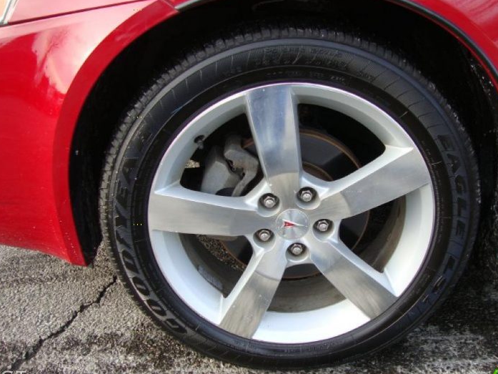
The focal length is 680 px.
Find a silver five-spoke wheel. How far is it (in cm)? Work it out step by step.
Pixel: (291, 216)
Edges: (150, 235), (433, 199)
Size in pixels = √((433 - 150)² + (235 - 199)²) = 285 px
True size ≈ 48.6 cm
Depth = focal length · true size / size in pixels = 680 · 48.6 / 285 = 116.0 cm
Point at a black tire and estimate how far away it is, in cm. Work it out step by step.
Pixel: (289, 64)
Edges: (103, 181), (474, 167)
Size in pixels = √((474 - 103)² + (181 - 167)²) = 371 px
True size ≈ 60.6 cm
Depth = focal length · true size / size in pixels = 680 · 60.6 / 371 = 111.1 cm
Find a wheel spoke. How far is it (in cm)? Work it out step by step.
Pixel: (201, 213)
Edges: (148, 206), (268, 222)
Size in pixels = √((268 - 148)² + (222 - 206)²) = 121 px
True size ≈ 20.5 cm
Depth = focal length · true size / size in pixels = 680 · 20.5 / 121 = 115.2 cm
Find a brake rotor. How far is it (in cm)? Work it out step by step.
Pixel: (324, 169)
Edges: (284, 277), (339, 141)
Size in pixels = √((339 - 284)² + (277 - 141)²) = 147 px
True size ≈ 27.1 cm
Depth = focal length · true size / size in pixels = 680 · 27.1 / 147 = 125.4 cm
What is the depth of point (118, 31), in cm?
102.9
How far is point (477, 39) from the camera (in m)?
1.024
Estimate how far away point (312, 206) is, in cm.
114.9
